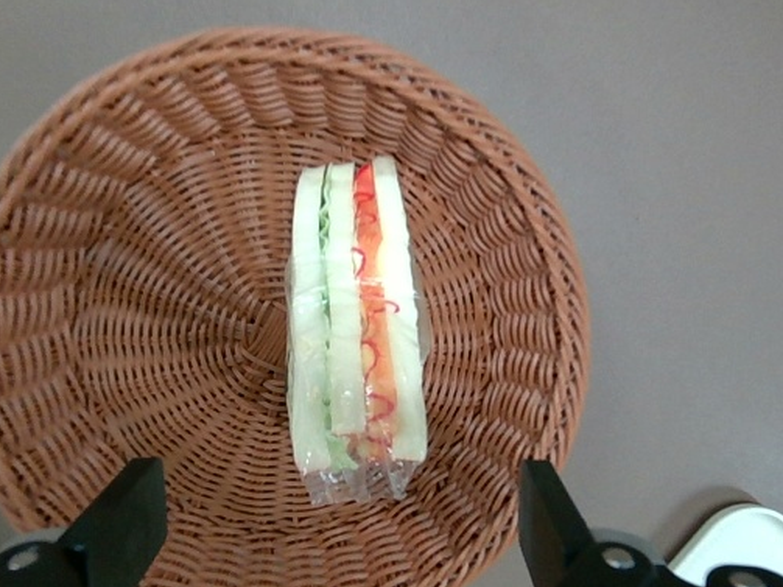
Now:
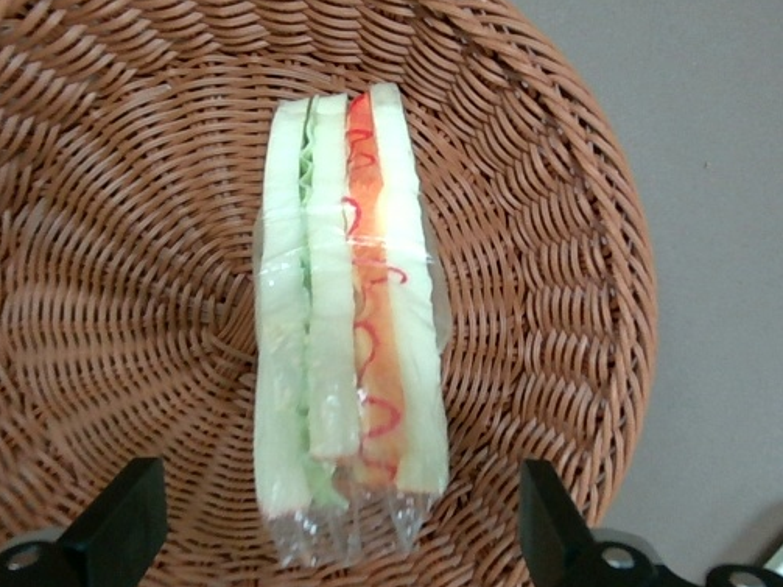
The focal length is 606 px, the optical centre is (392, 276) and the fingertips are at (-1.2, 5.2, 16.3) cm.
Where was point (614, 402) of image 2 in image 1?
[556, 405]
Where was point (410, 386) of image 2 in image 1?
[401, 386]
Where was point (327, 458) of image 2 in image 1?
[344, 434]
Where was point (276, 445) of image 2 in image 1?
[308, 425]
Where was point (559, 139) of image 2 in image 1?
[516, 202]
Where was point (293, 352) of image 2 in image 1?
[319, 361]
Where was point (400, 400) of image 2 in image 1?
[394, 395]
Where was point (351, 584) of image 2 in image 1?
[349, 552]
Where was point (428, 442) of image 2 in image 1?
[413, 425]
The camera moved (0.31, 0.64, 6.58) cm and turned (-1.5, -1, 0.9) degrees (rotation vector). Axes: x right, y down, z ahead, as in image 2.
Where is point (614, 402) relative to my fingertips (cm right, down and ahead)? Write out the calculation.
Match in image 1: (556, 405)
Lens distortion: small
With the camera's turn undone = (556, 405) rotated by (1.5, 1, -0.9) degrees = (568, 386)
Parallax in x = 568 - 614 = -46 px
Pixels from centre = 568 - 392 = 176 px
Depth = (focal length × move right - pixels from centre × move ahead) / parallax = (606 × 0.31 - 176 × 6.58) / (-46) = (187.86 - 1158.08) / (-46) = -970.22 / (-46) = 21.1 cm
Right of the camera = (x - centre x) × depth / focal length = (614 - 392) × 21.1 / 606 = 7.7 cm
Down from the camera = (y - centre y) × depth / focal length = (402 - 276) × 21.1 / 606 = 4.4 cm
Offset = (right, down, depth) - fingertips = (7.7, 4.4, 21.1) - (-1.2, 5.2, 16.3) = (8.9, -0.8, 4.8) cm
Between the fingers? no
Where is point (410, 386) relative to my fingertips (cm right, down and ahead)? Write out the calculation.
Match in image 1: (401, 386)
Lens distortion: small, but there's too little parallax to triangulate reliably
Depth ≈ 15.7 cm
Right of the camera = (x - centre x) × depth / focal length = (410 - 392) × 15.7 / 606 = 0.5 cm
Down from the camera = (y - centre y) × depth / focal length = (386 - 276) × 15.7 / 606 = 2.8 cm
Offset = (right, down, depth) - fingertips = (0.5, 2.8, 15.7) - (-1.2, 5.2, 16.3) = (1.7, -2.4, -0.6) cm
Between the fingers? no
